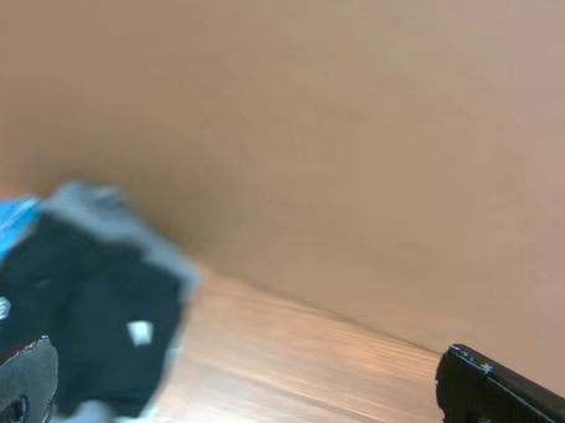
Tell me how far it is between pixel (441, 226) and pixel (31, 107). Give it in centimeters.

55.7 centimeters.

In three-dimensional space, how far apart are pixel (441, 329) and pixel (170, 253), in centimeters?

48.4 centimeters.

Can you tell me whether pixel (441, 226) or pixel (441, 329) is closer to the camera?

Pixel (441, 226).

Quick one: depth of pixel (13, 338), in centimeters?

40.3 centimeters.

